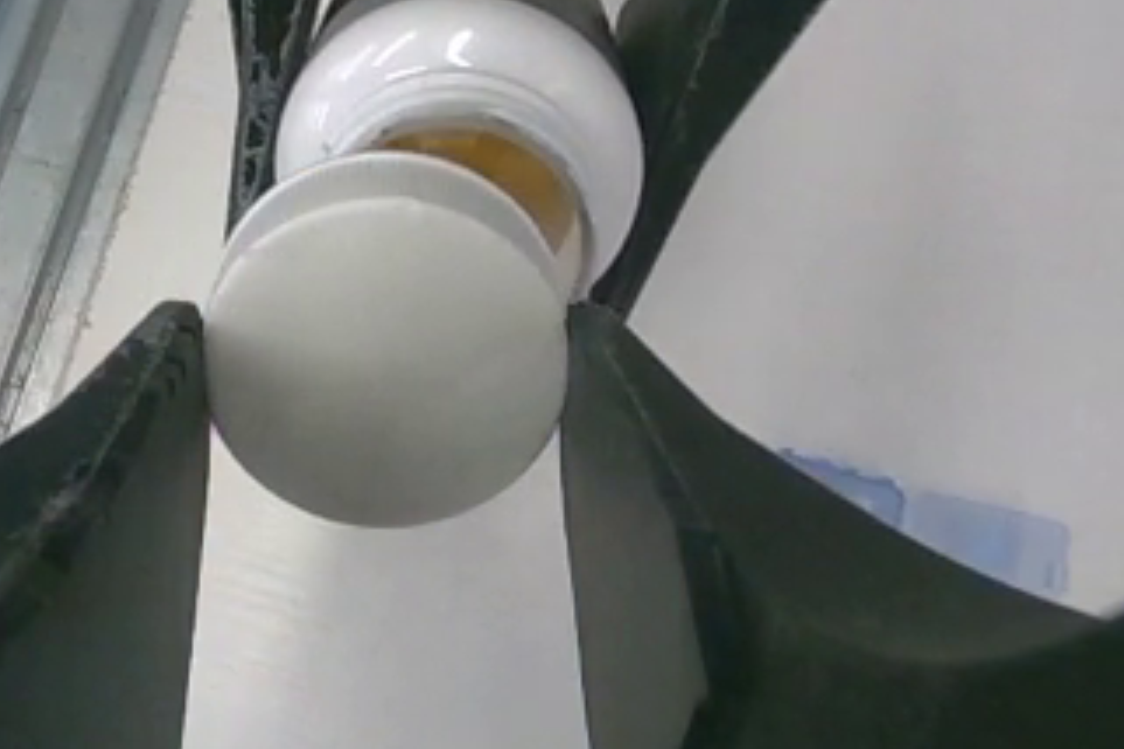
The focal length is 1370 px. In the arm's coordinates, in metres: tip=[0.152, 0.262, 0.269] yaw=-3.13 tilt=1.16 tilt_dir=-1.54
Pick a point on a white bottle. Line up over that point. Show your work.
White bottle: pixel (435, 236)
Where the gripper would land: (391, 338)
Error right in the image ~ 0.005 m
Error up in the image ~ 0.008 m
Image right, in the arm's axes = (cos(yaw), sin(yaw)) = (cos(-3.13), sin(-3.13)) = (-1.000, -0.012)
Image up, in the arm's axes = (-sin(yaw), cos(yaw)) = (0.012, -1.000)
Move = error right * image right + error up * image up = 0.005 * (-1.000, -0.012) + 0.008 * (0.012, -1.000) = (-0.005, -0.008) m
Goal = tip + move = (0.152, 0.262) + (-0.005, -0.008) = (0.147, 0.254) m
Length of the move = sqrt((-0.005)**2 + (-0.008)**2) = 0.009 m
Already lined up (within 0.02 m)? 0.009 < 0.02, so yes
